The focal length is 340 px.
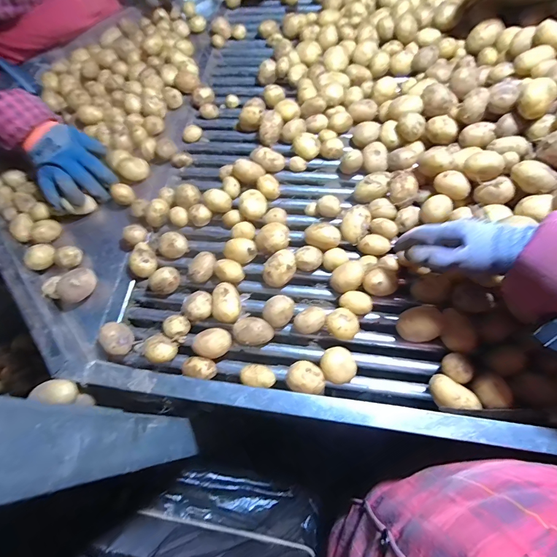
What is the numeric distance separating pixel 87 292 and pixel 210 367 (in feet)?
0.76

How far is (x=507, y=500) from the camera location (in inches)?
8.84

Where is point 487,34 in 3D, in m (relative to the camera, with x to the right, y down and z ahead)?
(0.356, -0.417, 0.587)

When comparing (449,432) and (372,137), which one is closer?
(449,432)

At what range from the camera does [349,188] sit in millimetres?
582

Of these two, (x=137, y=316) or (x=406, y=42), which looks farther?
(x=406, y=42)

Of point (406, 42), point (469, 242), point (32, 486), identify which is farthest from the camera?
point (406, 42)

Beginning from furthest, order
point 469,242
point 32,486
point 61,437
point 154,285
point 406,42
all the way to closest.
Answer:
point 406,42
point 154,285
point 469,242
point 61,437
point 32,486

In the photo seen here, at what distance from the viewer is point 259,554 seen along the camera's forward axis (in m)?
0.39

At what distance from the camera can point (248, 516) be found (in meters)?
0.48

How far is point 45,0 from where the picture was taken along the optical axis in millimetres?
673

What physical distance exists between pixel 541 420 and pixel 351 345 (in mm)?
216

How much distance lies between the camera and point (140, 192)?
2.063 ft

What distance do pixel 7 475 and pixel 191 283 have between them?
381 mm

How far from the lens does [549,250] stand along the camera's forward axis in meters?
0.29

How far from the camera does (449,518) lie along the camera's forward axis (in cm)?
24.6

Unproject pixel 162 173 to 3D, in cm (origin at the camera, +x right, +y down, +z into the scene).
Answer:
(-21.3, -19.3, 63.4)

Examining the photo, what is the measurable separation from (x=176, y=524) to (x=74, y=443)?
0.28 meters

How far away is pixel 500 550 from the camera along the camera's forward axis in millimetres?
194

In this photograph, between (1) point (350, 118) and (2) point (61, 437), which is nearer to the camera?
(2) point (61, 437)

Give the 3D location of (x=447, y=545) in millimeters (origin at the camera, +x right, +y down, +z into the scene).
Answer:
(110, 174, 224)

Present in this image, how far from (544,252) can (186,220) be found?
47.5 cm

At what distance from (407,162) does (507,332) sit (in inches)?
11.09
